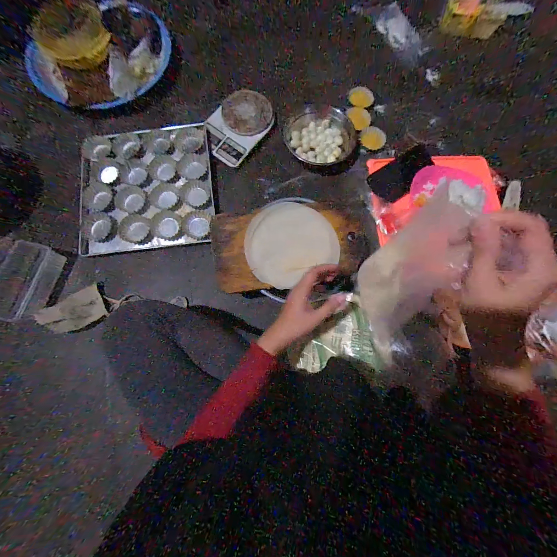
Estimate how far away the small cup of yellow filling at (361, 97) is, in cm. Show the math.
Edges: (347, 97), (374, 97)
Actual span ≈ 7.7 cm
Apparent span = 374 - 347 = 27 px
Focal length ≈ 250 px
Depth = focal length × actual span / apparent span = 250 × 7.7 / 27 = 71.3 cm
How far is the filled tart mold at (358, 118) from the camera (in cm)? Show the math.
Edges: (347, 116), (370, 116)
Actual span ≈ 6.8 cm
Apparent span = 370 - 347 = 23 px
Depth = focal length × actual span / apparent span = 250 × 6.8 / 23 = 73.9 cm
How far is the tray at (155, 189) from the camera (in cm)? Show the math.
Edges: (80, 189), (212, 189)
Actual span ≈ 33.4 cm
Apparent span = 212 - 80 = 132 px
Depth = focal length × actual span / apparent span = 250 × 33.4 / 132 = 63.3 cm
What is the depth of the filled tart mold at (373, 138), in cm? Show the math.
Edges: (360, 138), (386, 138)
Actual span ≈ 7.4 cm
Apparent span = 386 - 360 = 26 px
Depth = focal length × actual span / apparent span = 250 × 7.4 / 26 = 71.2 cm
